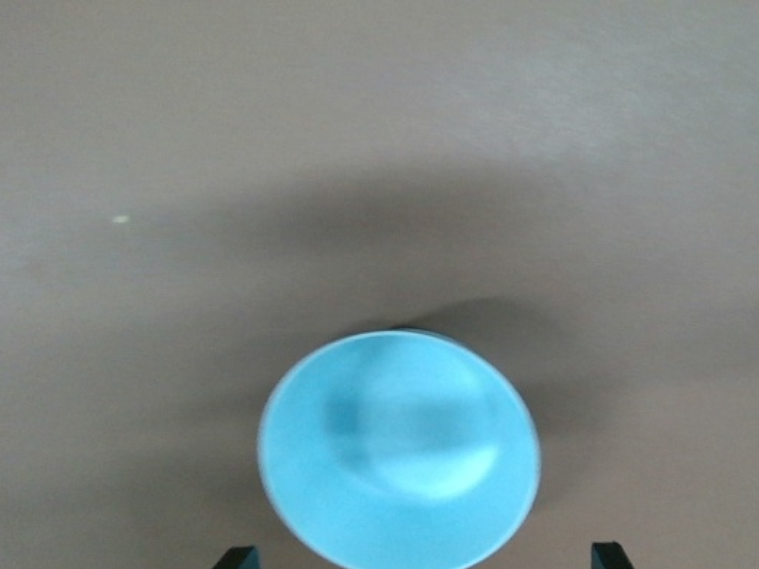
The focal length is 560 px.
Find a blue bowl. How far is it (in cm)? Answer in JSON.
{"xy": [399, 453], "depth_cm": 29.2}
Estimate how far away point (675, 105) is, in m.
0.241
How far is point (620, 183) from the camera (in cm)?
25.1
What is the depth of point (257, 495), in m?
0.304
